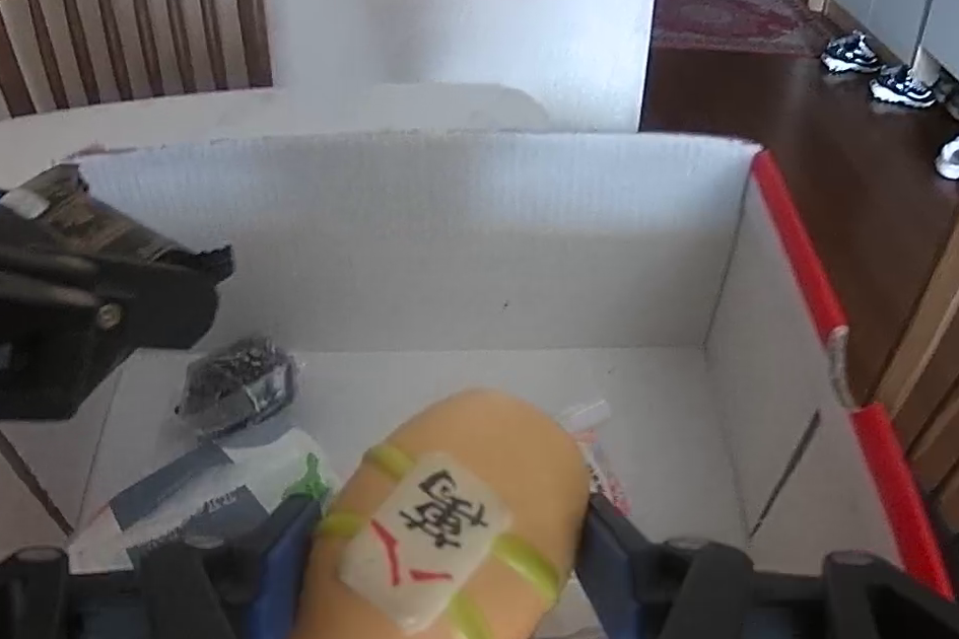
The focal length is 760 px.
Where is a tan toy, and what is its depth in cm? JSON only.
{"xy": [442, 553], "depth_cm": 11.2}
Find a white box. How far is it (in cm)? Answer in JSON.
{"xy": [645, 274], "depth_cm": 29.9}
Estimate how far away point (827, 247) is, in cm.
155.0
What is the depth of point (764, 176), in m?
0.25
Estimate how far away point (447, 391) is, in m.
0.32
